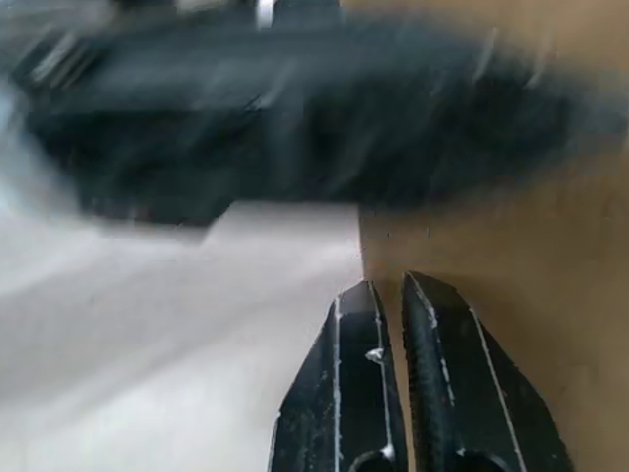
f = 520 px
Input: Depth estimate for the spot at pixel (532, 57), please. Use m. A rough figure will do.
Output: The depth is 0.07 metres.
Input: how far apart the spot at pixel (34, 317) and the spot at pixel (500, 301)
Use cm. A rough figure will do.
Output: Best guess: 19 centimetres.
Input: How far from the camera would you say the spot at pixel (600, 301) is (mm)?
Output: 83 millimetres, roughly.
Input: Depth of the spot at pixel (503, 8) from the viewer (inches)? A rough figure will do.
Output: 3 inches from the camera.
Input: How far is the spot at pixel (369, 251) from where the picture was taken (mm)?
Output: Close to 97 millimetres.
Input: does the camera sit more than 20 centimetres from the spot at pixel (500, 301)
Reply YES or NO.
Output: NO
